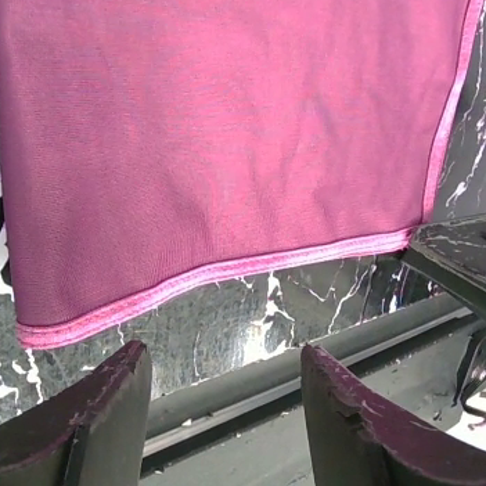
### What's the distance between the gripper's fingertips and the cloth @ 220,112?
9 cm

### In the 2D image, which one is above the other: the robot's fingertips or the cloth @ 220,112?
the cloth @ 220,112

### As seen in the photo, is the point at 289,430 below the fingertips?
yes

